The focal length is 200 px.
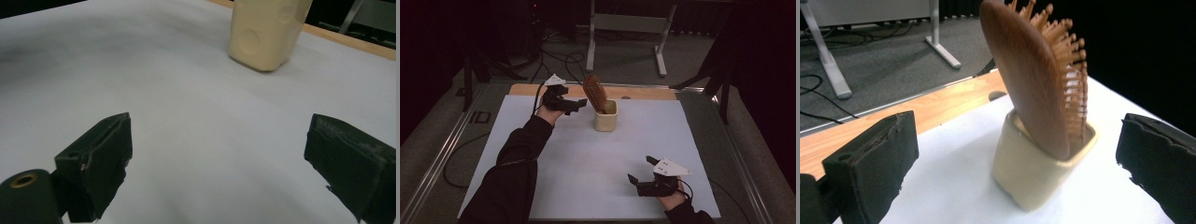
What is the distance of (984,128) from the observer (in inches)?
13.11

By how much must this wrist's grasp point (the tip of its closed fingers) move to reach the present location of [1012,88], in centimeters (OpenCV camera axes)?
(0.0, -2.3, 2.7)

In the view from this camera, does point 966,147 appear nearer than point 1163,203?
No

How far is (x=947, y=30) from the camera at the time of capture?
1969mm

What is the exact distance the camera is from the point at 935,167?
0.267m

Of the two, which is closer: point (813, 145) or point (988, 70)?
point (813, 145)

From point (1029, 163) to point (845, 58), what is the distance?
169.6cm

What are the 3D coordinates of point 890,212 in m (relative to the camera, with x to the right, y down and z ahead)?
(-0.117, 0.110, 0.220)

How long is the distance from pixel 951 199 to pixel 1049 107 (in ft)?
0.611

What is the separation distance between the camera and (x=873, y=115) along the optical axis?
335mm

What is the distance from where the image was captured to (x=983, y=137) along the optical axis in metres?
0.320

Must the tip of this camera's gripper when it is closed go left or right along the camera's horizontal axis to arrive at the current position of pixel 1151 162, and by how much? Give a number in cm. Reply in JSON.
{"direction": "right", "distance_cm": 4.5}

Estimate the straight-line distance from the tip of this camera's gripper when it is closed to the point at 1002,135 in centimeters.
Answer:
10.8

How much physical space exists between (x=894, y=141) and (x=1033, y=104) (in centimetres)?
8.0

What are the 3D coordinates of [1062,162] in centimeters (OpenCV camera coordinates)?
(5.6, 4.3, 17.4)

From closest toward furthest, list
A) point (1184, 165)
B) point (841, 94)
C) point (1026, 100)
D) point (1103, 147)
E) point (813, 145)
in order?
1. point (1184, 165)
2. point (1026, 100)
3. point (813, 145)
4. point (1103, 147)
5. point (841, 94)

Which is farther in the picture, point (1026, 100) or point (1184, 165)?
point (1026, 100)

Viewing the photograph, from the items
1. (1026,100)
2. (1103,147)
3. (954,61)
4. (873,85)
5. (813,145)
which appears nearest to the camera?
(1026,100)

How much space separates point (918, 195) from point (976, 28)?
2118 mm

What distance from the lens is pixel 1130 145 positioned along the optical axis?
8.0 centimetres

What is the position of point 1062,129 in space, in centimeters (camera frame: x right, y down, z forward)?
(4.2, 1.1, 13.3)

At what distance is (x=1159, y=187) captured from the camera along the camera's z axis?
2.75 inches

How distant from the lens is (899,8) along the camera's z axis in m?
1.382

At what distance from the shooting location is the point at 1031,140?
0.186 m

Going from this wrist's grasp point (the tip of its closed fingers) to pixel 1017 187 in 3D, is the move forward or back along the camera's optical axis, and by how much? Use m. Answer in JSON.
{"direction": "forward", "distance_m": 0.117}

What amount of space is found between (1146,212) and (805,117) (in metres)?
1.419

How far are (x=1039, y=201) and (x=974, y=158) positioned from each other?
0.107 m
